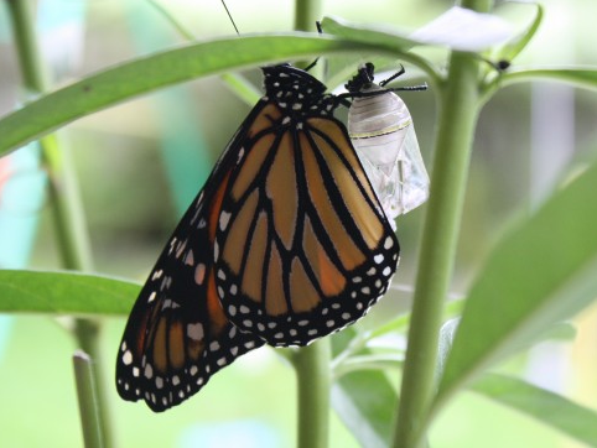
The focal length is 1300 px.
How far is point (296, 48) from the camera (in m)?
0.17
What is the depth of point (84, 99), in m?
0.18
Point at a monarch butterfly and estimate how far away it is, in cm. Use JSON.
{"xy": [260, 248], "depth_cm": 25.7}
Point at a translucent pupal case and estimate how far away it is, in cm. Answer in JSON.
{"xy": [389, 150], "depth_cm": 22.2}
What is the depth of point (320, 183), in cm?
24.7
